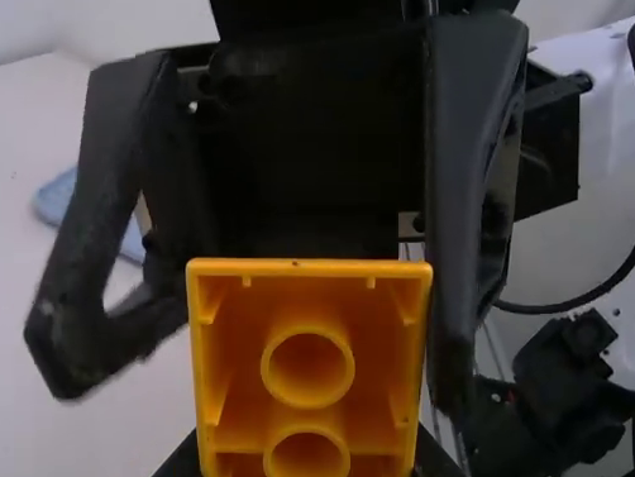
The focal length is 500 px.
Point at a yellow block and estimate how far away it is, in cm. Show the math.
Location: (306, 346)
Opposite edges: (197, 413), (418, 413)
Apparent span = 418 - 197 = 221 px
True span ≈ 3.1 cm
Distance from the camera = focal length · true span / apparent span = 500 · 3.1 / 221 = 7.0 cm
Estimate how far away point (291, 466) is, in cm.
7.4
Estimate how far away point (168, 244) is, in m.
0.130
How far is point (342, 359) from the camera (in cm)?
7.1
